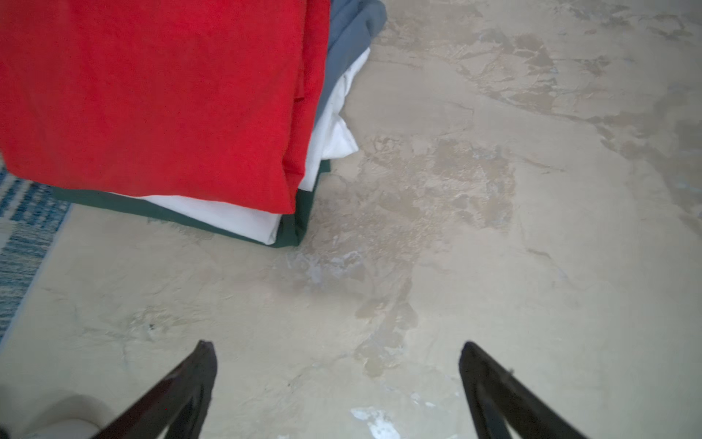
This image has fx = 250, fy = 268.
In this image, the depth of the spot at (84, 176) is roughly 0.196 m.
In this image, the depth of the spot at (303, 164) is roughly 0.176 m.
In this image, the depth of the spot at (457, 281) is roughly 0.202 m.
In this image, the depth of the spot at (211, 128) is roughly 0.160 m.
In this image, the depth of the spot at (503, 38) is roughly 0.282 m.
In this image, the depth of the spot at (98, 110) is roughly 0.186 m.
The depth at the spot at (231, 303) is 0.210 m.
